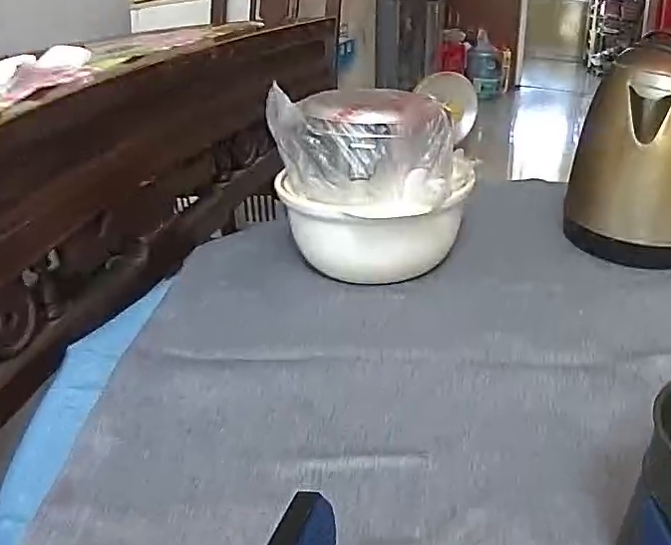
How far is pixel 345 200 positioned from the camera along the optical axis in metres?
0.507

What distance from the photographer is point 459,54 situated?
401.6cm

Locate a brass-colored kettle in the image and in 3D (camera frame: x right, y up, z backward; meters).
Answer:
(641, 157), at (0.281, 0.115, -0.518)

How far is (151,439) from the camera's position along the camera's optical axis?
1.274 ft

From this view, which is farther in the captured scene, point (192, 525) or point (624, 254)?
point (624, 254)

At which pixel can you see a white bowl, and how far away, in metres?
[372, 232], 0.510 metres

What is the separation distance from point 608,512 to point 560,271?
29.8cm

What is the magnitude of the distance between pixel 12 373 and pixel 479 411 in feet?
1.184

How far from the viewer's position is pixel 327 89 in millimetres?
1013

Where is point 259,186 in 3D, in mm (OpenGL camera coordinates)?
(-106, 118, -835)

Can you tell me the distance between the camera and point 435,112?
50.0cm

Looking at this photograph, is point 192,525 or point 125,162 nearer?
point 192,525

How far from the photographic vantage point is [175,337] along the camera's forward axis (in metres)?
0.493

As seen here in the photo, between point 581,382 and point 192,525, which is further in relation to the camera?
point 581,382

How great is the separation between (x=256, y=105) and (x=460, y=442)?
560mm

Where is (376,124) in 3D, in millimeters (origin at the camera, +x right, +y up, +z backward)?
(30, 121, -488)

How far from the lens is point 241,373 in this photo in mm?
447

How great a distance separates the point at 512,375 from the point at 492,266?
172mm

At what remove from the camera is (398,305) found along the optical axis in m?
0.520
